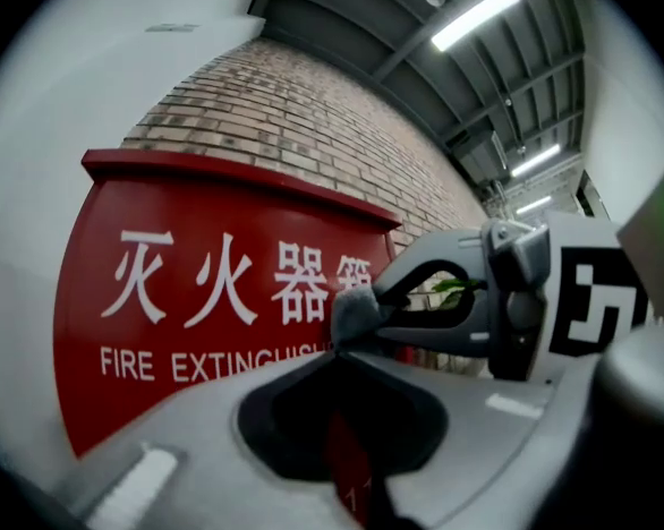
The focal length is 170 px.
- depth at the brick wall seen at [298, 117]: 20.3 inches.
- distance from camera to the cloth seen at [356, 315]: 5.0 inches.
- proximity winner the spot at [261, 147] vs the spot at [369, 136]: The spot at [261, 147].
